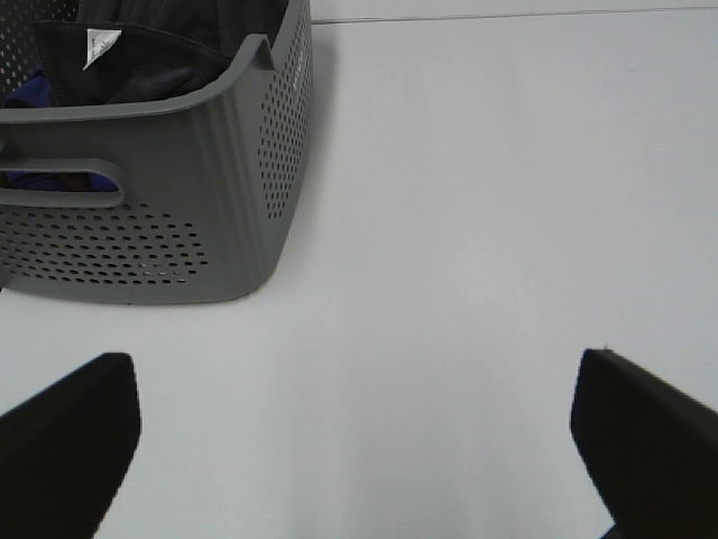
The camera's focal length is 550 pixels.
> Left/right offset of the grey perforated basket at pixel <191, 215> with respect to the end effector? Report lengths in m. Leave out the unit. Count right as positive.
-0.098
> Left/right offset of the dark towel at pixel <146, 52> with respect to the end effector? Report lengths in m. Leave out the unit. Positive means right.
-0.160
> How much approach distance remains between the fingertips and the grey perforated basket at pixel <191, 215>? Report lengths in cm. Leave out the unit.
22.5
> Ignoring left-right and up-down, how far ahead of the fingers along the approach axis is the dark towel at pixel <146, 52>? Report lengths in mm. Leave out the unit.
364
